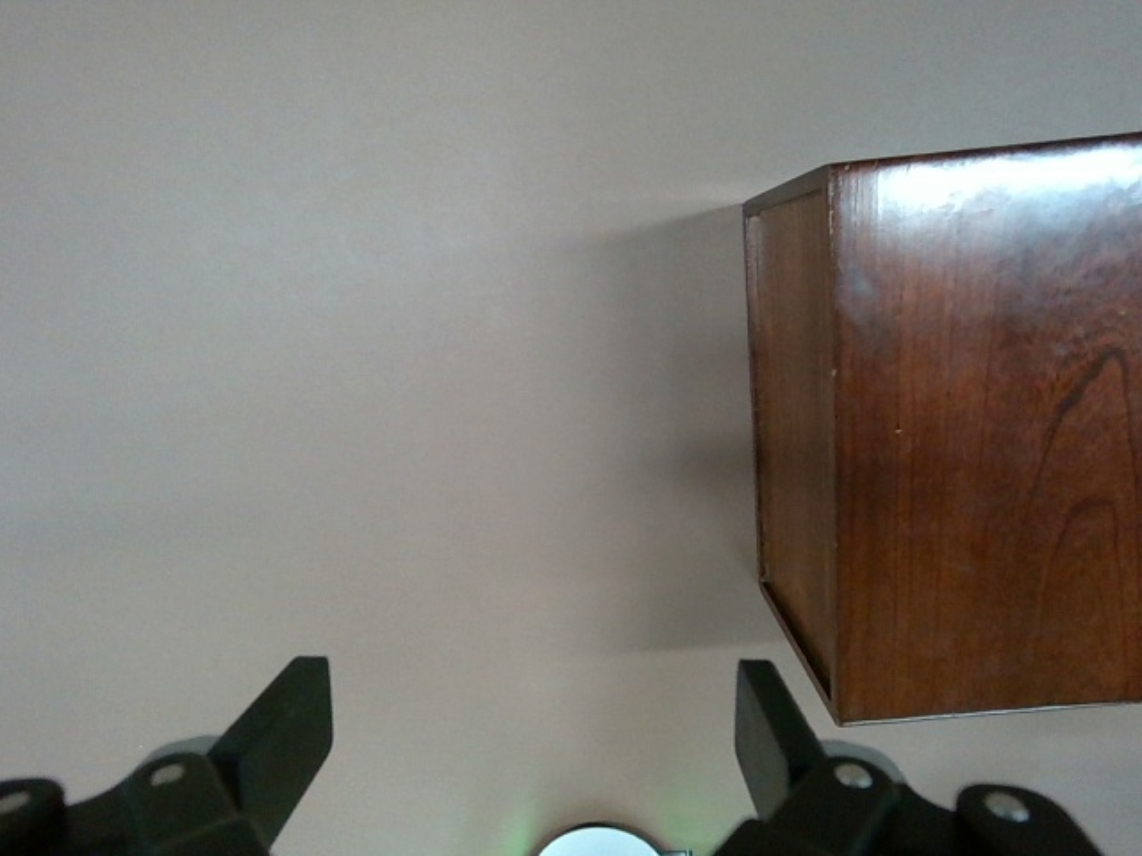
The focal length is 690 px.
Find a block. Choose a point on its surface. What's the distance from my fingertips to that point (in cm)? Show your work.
Where the fingertips would meet: pixel (533, 697), depth ≈ 16.4 cm
Block: pixel (946, 302), depth ≈ 38.3 cm
Ahead = object depth - fingertip depth = 38.3 - 16.4 = 21.9 cm
Right of the fingertips ≈ 21.7 cm
Down from the fingertips ≈ -13.7 cm
Total distance = √(ahead² + right² + down²) = √(21.9² + 21.7² + (-13.7)²) = 33.7 cm
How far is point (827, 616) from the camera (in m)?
0.446
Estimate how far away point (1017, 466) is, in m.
0.403
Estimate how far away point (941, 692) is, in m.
0.436
